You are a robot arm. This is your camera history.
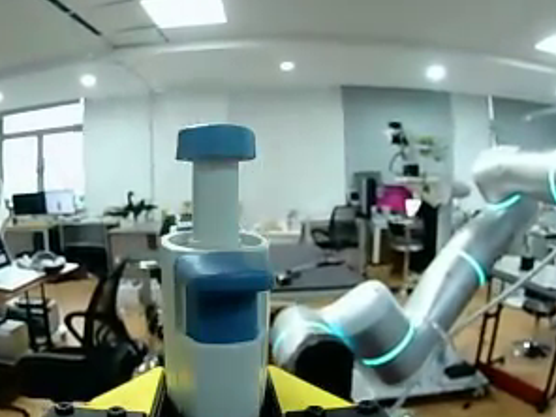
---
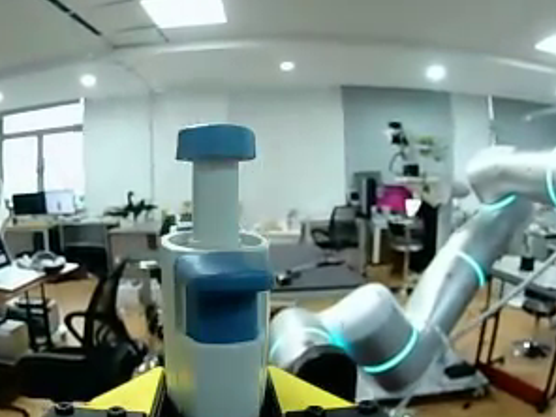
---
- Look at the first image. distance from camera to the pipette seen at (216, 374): 0.08 m
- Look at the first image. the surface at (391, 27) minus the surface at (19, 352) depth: 1.25 m
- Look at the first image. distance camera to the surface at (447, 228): 2.30 m
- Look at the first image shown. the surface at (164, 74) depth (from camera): 4.43 m
